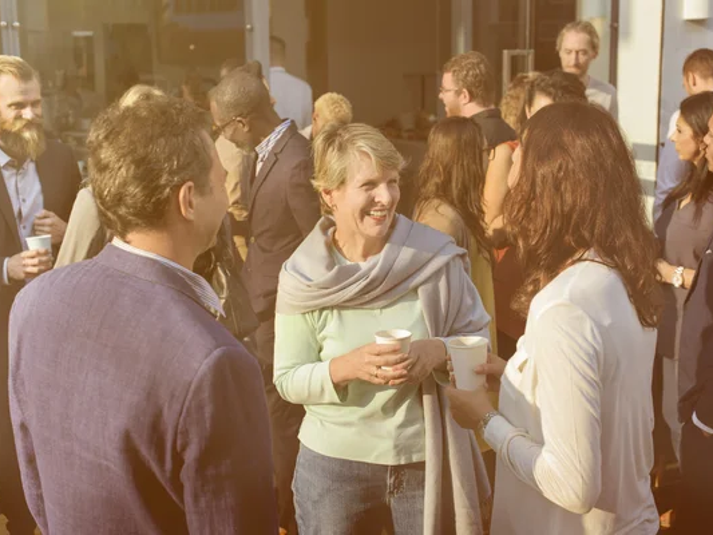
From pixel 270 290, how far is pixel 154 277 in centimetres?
277

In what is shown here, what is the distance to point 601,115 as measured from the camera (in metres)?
1.95

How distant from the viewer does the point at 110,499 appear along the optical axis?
147cm

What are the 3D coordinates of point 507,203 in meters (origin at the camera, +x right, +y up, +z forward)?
(0.35, 0.15, 2.06)

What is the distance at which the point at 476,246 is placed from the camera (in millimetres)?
3585

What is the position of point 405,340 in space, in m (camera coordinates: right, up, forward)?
(0.13, -0.19, 2.37)

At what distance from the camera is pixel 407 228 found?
8.99 feet

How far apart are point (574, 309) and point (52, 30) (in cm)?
517

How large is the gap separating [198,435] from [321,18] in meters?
10.6

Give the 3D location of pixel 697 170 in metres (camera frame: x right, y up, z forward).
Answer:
(1.46, 0.42, 3.84)

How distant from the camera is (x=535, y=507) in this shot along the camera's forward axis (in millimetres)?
1964

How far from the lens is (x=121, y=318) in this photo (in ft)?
4.75

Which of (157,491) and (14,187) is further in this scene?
(14,187)

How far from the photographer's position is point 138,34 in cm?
636

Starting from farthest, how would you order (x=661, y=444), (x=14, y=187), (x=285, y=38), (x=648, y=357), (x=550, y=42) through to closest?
(x=285, y=38) → (x=550, y=42) → (x=661, y=444) → (x=14, y=187) → (x=648, y=357)

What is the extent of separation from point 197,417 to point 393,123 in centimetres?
934

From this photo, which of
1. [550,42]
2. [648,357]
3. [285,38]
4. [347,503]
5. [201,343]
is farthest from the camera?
[285,38]

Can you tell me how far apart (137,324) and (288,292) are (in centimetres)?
121

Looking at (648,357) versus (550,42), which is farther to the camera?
(550,42)

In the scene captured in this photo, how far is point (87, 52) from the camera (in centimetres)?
613

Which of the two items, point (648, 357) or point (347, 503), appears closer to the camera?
point (648, 357)

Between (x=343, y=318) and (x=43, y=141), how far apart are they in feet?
5.71

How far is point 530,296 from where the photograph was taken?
2010 millimetres
